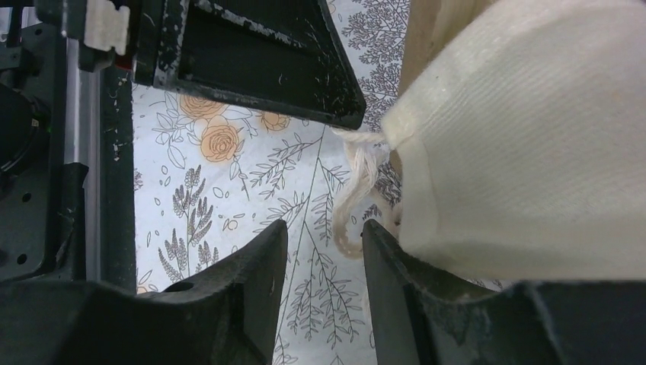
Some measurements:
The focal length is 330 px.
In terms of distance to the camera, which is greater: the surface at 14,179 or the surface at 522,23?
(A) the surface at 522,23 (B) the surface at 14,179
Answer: B
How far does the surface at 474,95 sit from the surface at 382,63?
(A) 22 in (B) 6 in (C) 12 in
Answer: B
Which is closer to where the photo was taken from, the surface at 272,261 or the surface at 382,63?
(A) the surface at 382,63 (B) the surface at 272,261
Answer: B
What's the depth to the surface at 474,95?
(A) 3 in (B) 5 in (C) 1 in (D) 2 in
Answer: A
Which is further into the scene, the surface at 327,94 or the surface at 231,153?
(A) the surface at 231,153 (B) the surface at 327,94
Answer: A
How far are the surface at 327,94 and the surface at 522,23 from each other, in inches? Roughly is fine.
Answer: 3 in
